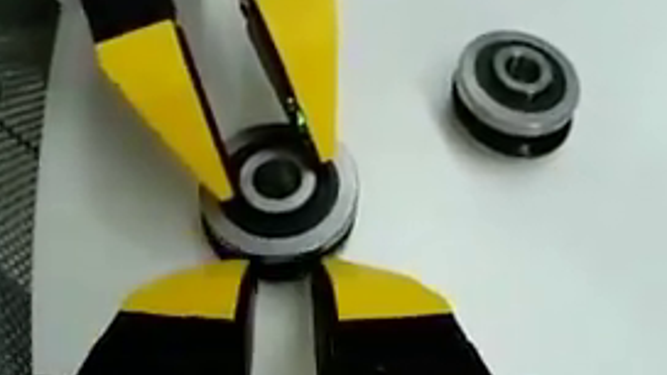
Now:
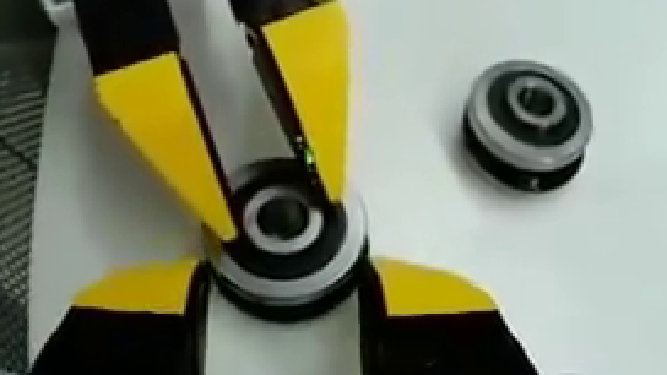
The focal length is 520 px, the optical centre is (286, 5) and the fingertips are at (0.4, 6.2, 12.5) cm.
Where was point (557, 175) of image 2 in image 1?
[546, 140]
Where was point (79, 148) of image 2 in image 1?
[80, 118]
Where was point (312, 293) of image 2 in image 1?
[306, 251]
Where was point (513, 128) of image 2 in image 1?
[500, 95]
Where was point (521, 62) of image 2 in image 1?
[508, 32]
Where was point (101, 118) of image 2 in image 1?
[102, 83]
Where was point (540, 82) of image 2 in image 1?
[527, 50]
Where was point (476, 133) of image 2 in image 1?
[464, 100]
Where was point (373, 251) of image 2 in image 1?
[360, 216]
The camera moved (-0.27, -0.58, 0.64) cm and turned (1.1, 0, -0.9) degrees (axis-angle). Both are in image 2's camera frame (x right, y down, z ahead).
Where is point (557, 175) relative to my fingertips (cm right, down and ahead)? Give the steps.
Same point in image 1: (546, 140)
Lens distortion: too large to triangulate
Depth by eye ≈ 13.4 cm
Right of the camera ≈ 8.1 cm
Down from the camera ≈ 5.0 cm
Offset = (right, down, depth) - fingertips = (8.1, 5.0, 13.4) - (0.4, 6.2, 12.5) = (7.7, -1.2, 0.9) cm
Between the fingers? no
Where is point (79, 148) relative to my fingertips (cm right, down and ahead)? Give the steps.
Same point in image 1: (80, 118)
Lens distortion: too large to triangulate
Depth by eye ≈ 16.0 cm
Right of the camera ≈ -6.9 cm
Down from the camera ≈ 4.8 cm
Offset = (right, down, depth) - fingertips = (-6.9, 4.8, 16.0) - (0.4, 6.2, 12.5) = (-7.3, -1.4, 3.5) cm
Between the fingers? no
